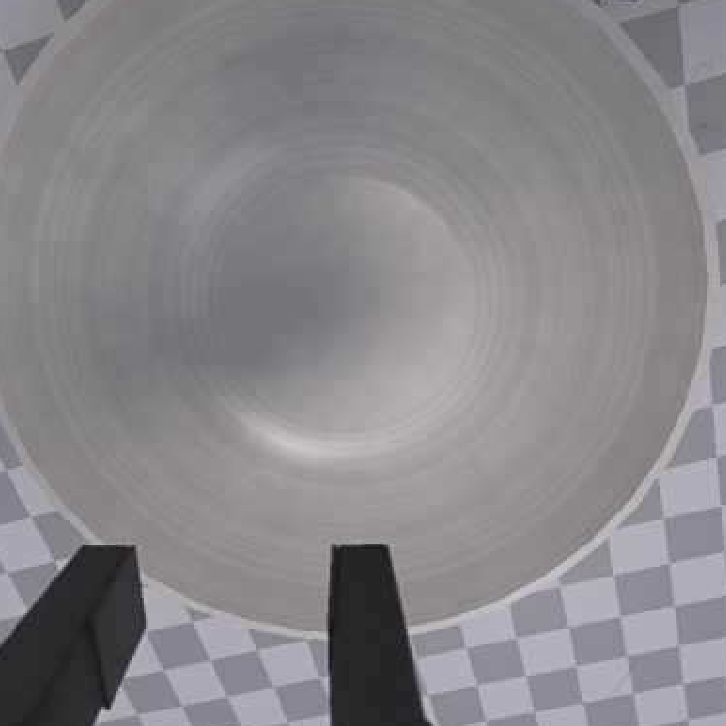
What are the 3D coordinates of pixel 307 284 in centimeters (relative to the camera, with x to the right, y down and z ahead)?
(-1.8, -2.4, 20.6)

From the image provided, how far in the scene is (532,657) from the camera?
26.0 cm

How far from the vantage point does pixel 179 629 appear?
0.838ft

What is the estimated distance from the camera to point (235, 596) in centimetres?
20.1

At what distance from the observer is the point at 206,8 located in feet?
0.511

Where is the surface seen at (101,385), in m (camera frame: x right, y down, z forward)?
(-0.079, 0.007, 0.197)

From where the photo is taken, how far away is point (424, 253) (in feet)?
0.665

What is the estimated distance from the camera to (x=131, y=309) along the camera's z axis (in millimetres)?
199

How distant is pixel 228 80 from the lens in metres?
0.174

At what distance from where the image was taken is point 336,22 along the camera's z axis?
16.5 cm
